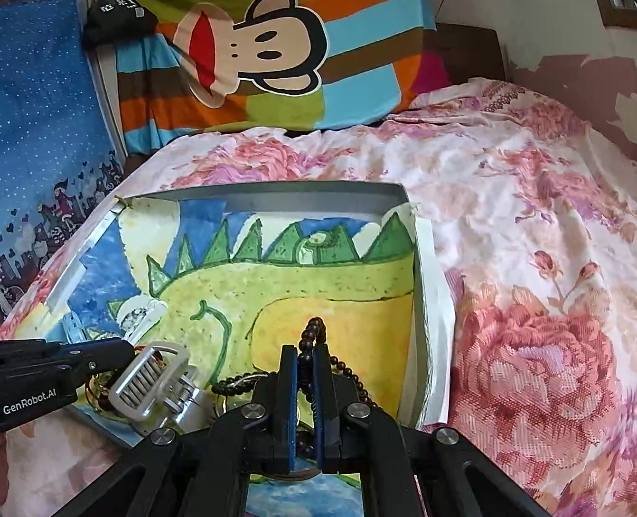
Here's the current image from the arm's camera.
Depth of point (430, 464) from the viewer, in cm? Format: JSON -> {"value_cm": 5.9}
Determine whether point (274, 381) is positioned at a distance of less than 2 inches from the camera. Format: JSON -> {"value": false}
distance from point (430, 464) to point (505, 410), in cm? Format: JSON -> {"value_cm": 11.1}
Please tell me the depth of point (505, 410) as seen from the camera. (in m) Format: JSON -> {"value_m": 0.128}
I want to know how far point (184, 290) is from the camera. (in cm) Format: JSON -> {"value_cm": 24.0}
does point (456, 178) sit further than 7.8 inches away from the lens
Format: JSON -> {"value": true}
